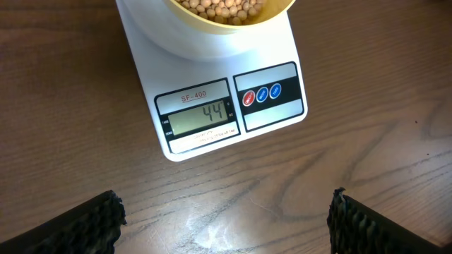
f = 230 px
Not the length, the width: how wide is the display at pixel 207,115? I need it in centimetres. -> roughly 1.8cm
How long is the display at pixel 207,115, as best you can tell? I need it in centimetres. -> roughly 5.1cm
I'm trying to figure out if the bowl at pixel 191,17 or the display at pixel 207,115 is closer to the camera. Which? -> the bowl
